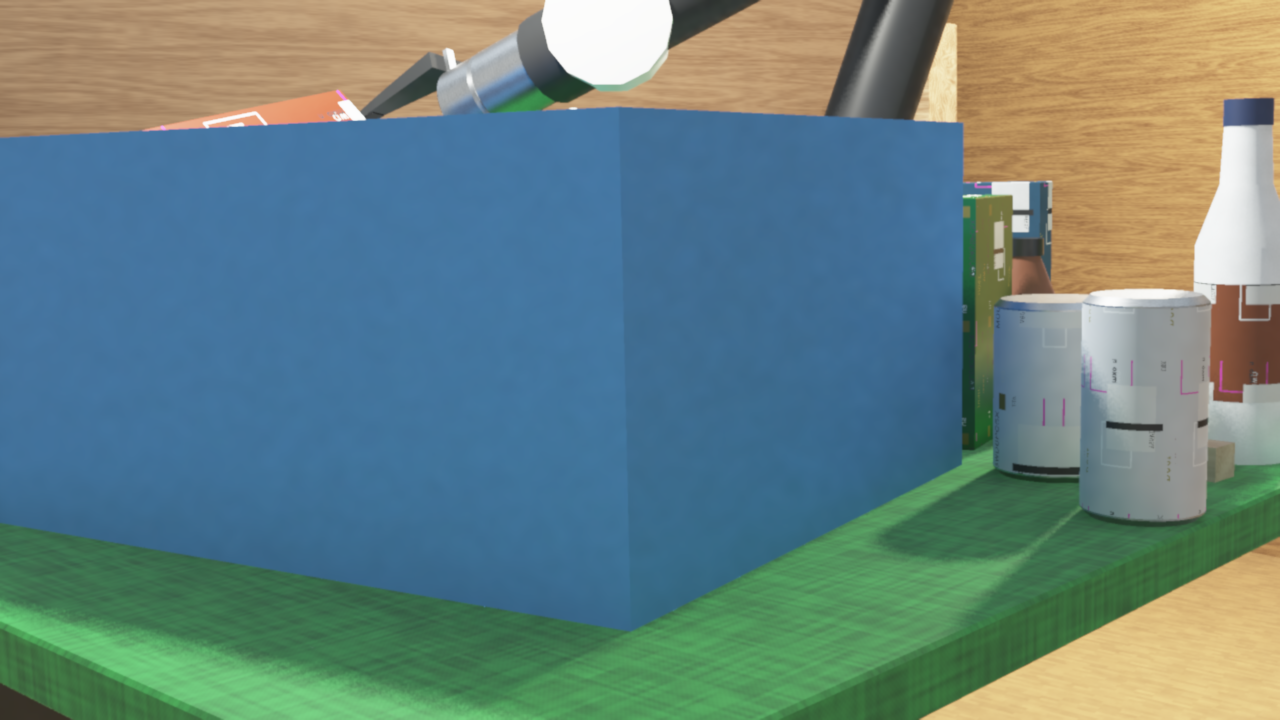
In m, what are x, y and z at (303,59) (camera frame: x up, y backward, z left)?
(0.742, -3.670, 0.831)

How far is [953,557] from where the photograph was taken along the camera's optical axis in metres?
0.739

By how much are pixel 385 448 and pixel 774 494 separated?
0.633 ft

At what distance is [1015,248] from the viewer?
3.672 feet

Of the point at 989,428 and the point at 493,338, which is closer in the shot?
the point at 493,338

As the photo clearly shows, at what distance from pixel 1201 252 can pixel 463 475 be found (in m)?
0.536

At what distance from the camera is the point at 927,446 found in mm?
913

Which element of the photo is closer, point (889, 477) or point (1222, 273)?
point (889, 477)

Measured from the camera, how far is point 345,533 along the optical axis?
71.4 cm

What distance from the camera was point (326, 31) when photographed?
145.69 inches

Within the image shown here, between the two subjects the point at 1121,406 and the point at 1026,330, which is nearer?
the point at 1121,406

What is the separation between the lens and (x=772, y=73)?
460.8 cm

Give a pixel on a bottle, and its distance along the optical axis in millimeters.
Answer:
(1244, 287), 933 millimeters

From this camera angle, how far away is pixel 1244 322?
0.935 meters

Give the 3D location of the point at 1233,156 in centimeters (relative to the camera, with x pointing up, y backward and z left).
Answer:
(12.9, -94.1, -37.6)

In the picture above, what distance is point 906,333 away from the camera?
87.6 cm

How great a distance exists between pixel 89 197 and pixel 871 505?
18.05 inches

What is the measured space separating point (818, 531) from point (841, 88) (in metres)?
0.687
